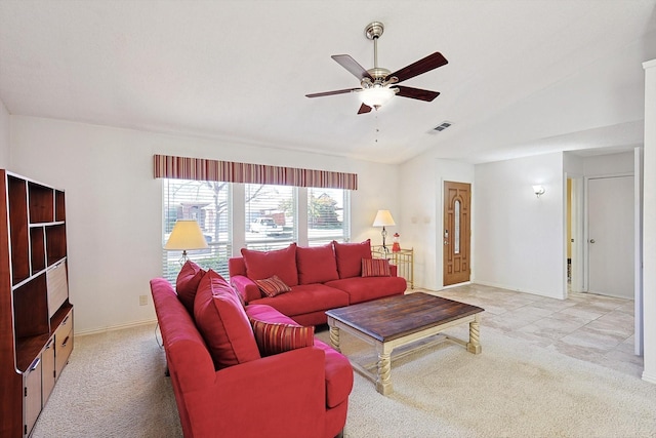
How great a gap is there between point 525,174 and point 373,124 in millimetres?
3029

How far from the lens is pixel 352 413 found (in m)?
2.18

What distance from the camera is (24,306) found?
233cm

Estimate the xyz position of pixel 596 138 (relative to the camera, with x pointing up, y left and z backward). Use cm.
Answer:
(106, -355, -426)

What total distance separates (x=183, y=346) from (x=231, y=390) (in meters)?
0.32

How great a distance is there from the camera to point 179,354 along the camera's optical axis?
1.38m

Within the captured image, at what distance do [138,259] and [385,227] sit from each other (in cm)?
409

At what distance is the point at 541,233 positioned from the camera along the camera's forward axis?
5.37 meters

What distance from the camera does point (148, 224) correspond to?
156 inches

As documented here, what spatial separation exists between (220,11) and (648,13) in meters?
3.79

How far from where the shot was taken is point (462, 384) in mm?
2547

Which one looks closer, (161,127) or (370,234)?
(161,127)

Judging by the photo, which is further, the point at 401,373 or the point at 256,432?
the point at 401,373

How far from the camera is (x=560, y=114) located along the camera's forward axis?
405 cm

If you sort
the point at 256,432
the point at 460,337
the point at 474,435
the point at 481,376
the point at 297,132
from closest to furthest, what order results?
the point at 256,432, the point at 474,435, the point at 481,376, the point at 460,337, the point at 297,132

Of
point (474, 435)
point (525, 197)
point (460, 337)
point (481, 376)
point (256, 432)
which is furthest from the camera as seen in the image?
point (525, 197)

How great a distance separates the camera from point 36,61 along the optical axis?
2521mm

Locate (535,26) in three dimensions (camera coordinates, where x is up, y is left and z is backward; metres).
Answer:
(1.80, -1.94, -3.01)

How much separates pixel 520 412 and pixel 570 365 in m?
1.08

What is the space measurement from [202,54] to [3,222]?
184 centimetres

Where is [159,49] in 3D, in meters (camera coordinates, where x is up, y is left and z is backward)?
(1.35, 1.35, -2.58)

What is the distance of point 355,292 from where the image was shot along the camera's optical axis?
3.89 metres

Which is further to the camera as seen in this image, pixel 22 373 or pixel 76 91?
pixel 76 91
